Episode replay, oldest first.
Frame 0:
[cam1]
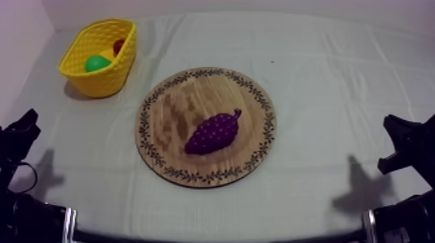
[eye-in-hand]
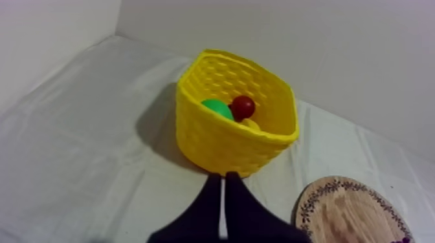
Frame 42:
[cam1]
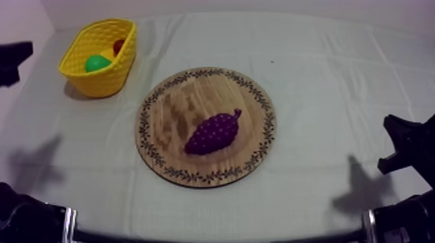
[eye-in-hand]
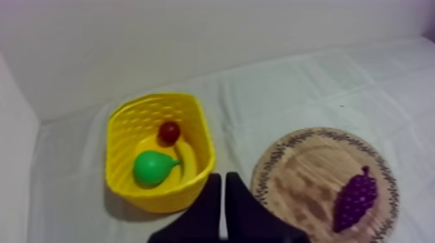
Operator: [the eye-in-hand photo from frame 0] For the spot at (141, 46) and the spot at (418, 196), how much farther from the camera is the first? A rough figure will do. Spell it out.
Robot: one hundred ninety-five millimetres
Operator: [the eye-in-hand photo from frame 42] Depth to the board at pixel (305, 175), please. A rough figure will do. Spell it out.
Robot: four hundred seventy-seven millimetres
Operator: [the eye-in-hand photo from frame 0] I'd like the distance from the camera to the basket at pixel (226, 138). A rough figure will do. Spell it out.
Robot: three hundred nineteen millimetres
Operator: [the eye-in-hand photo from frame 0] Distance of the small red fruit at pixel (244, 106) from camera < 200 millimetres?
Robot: no
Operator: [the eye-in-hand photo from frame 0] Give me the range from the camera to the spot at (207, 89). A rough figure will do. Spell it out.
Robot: five hundred three millimetres
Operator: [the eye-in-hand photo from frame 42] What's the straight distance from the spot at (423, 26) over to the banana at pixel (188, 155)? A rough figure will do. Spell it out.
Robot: one thousand one hundred fifty millimetres
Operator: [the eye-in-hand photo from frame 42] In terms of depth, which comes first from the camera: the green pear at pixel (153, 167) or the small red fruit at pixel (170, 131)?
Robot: the green pear
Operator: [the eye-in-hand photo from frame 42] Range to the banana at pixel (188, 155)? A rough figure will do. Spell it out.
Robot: five hundred seven millimetres
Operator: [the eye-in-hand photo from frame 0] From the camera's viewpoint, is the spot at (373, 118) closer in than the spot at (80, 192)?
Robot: no
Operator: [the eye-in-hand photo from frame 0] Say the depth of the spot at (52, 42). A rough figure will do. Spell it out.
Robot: four hundred five millimetres
